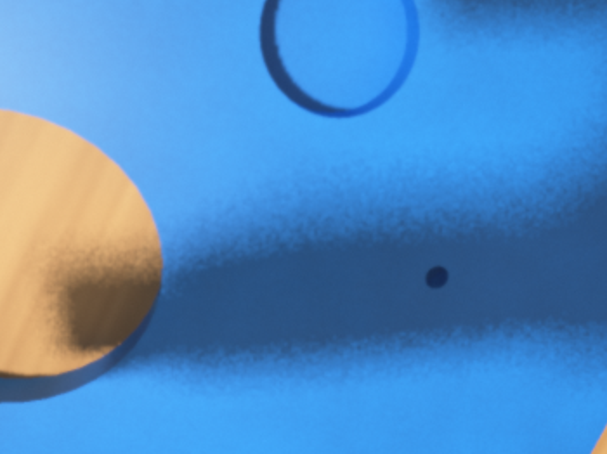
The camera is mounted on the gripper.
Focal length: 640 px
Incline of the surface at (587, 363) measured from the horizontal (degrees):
0°
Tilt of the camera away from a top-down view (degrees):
20°
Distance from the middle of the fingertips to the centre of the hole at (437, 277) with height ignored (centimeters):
4 centimeters
